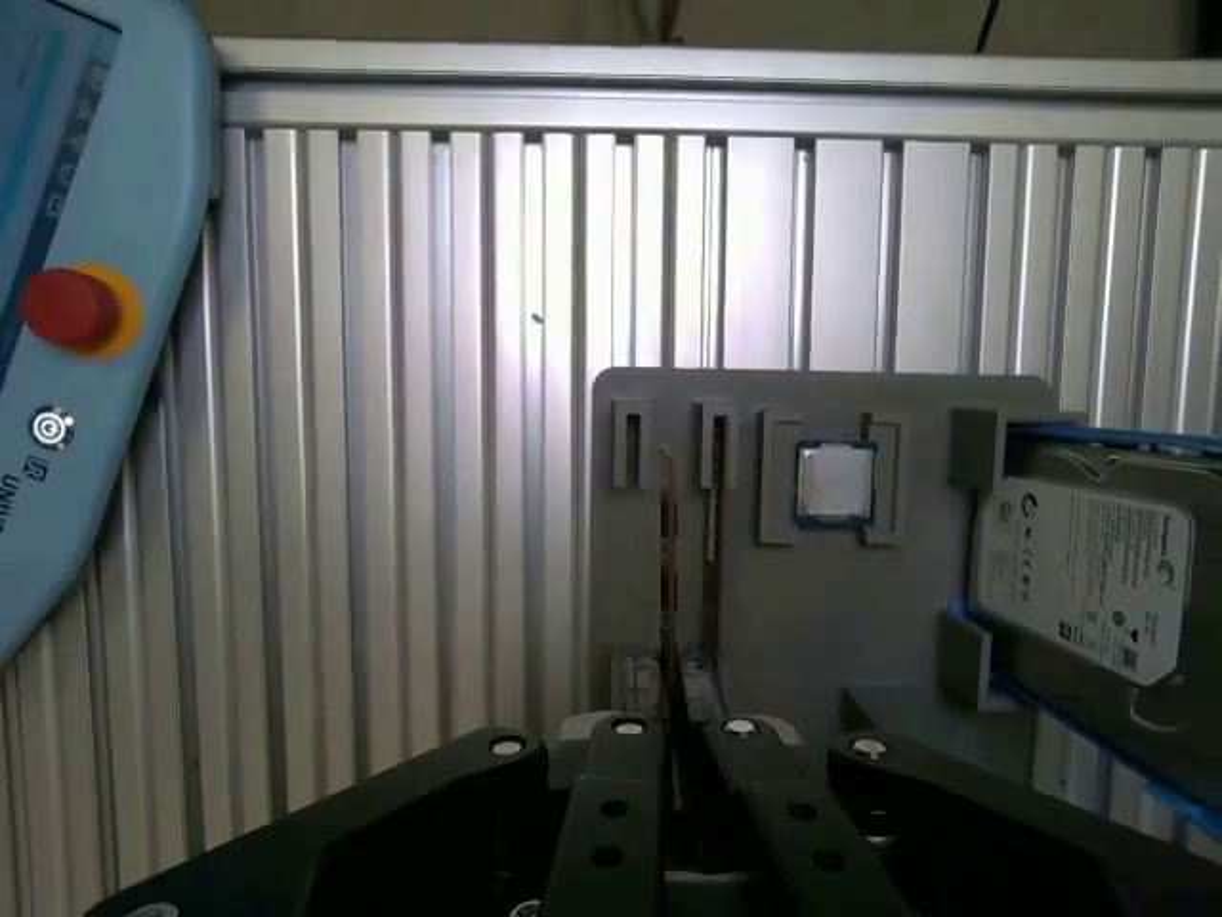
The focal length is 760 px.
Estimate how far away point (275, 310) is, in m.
0.327
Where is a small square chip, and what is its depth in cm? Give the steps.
Location: (835, 484)
Edges: (833, 523), (835, 444)
Apparent size = √((835 - 833)² + (523 - 444)²) = 79 px
True size ≈ 3.4 cm
Distance from the camera = focal length × true size / apparent size = 760 × 3.4 / 79 = 32.7 cm
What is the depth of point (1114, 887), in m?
0.075
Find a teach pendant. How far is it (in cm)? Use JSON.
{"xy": [77, 344], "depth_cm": 29.3}
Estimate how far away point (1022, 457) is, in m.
0.298
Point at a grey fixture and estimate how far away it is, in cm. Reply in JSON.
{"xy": [898, 633], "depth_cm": 34.4}
